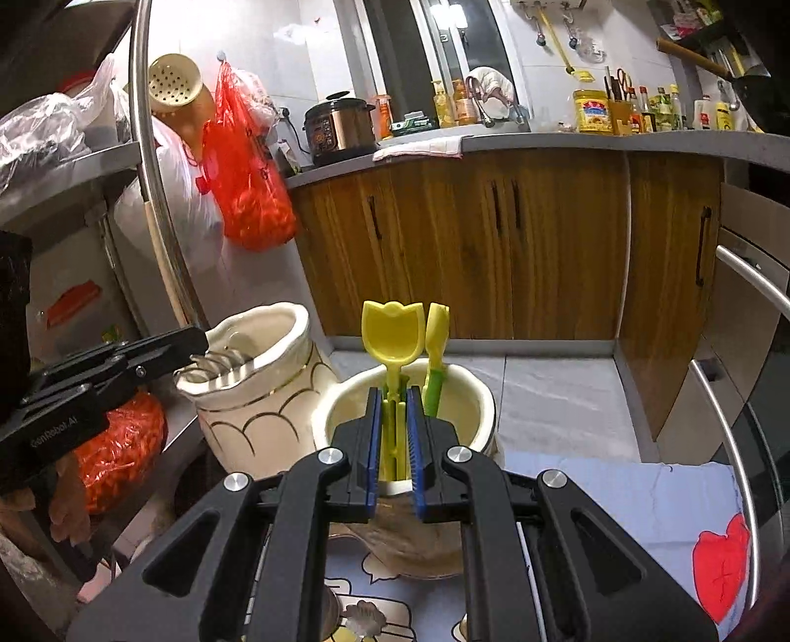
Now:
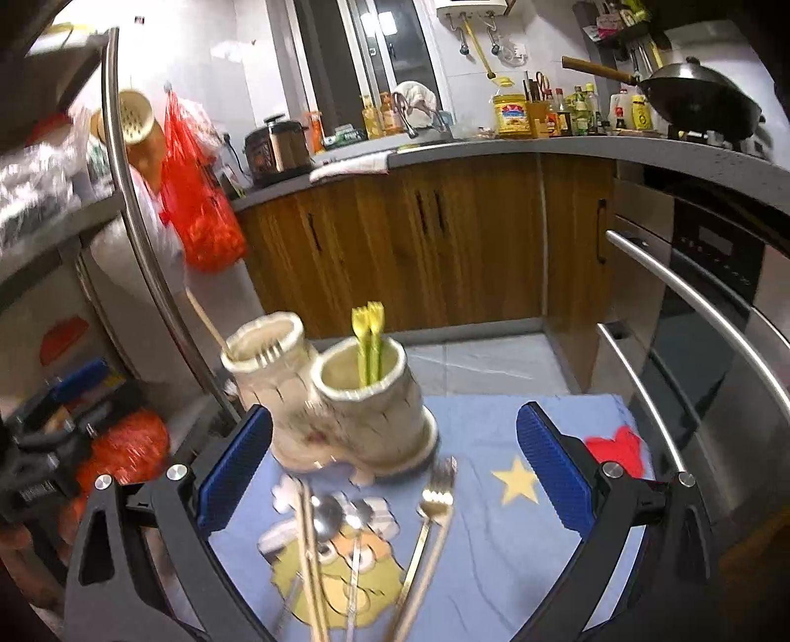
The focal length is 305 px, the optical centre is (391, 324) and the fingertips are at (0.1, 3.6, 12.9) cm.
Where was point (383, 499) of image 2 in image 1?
[406, 606]
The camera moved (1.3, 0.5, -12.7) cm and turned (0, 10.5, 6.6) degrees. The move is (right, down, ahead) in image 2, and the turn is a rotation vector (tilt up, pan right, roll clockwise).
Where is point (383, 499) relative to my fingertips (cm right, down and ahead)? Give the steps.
Match in image 1: (406, 606)
Lens distortion: too large to triangulate
Estimated depth ≈ 25.5 cm
Right of the camera ≈ -0.8 cm
Down from the camera ≈ 16.6 cm
From the fingertips = (right, down, depth) - fingertips = (-0.8, 16.6, 25.5) - (0.1, 3.6, 12.9) = (-0.9, 13.0, 12.6) cm
Would closing now pinch that exact spot? no
